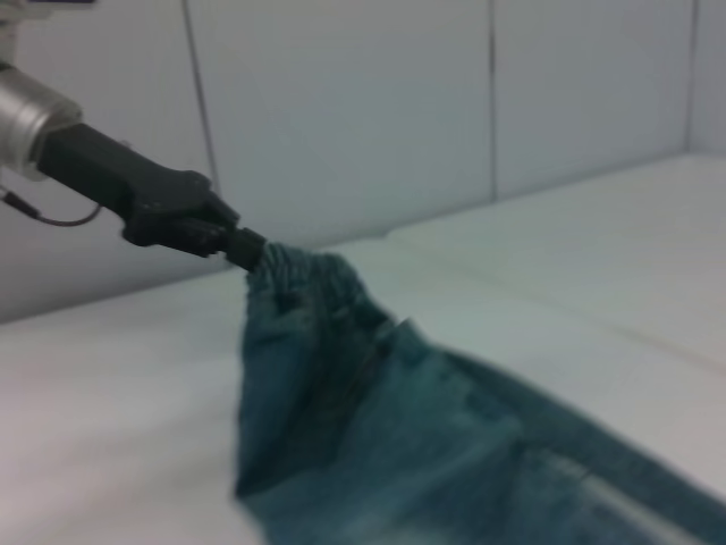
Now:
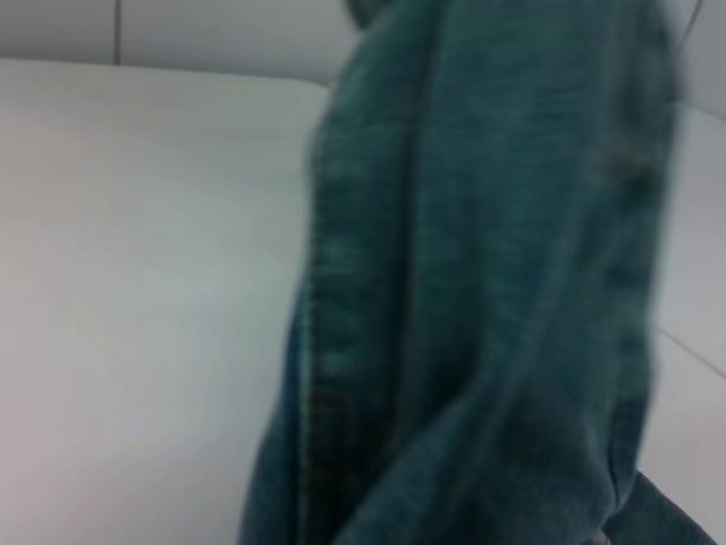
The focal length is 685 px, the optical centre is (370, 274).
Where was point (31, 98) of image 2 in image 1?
[178, 308]
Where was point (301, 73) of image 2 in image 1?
[359, 233]
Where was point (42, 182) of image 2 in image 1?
[199, 357]
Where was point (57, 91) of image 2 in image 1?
[193, 298]
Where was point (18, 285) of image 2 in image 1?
[200, 418]
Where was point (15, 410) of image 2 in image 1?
[215, 481]
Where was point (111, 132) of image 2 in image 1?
[235, 314]
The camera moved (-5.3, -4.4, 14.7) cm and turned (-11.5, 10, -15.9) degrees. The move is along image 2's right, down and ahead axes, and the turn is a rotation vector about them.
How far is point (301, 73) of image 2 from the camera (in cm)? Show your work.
Same point in image 1: (359, 233)
Lens distortion: small
Without the rotation = (359, 233) rotated by (11.5, -10, 15.9) degrees = (269, 72)
Shift in x = 269 − 301 = -32 px
Pixels from centre = 269 − 370 = -101 px
Depth = (focal length × move right − pixels from centre × move ahead) ÷ shift = (685 × (-5.3) − (-101) × 14.7) ÷ (-32) = (-3630.5 − (-1484.7)) ÷ (-32) = -2145.8 ÷ (-32) = 67.1 cm
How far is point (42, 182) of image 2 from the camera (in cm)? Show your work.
Same point in image 1: (199, 357)
Lens distortion: small
Without the rotation = (199, 357) rotated by (11.5, -10, 15.9) degrees = (67, 151)
Shift in y = 151 − 182 = -31 px
Pixels from centre = 151 − 274 = -123 px
Depth = (focal length × move down − pixels from centre × move ahead) ÷ shift = (685 × (-4.4) − (-123) × 14.7) ÷ (-31) = (-3014 − (-1808.1)) ÷ (-31) = -1205.9 ÷ (-31) = 38.9 cm
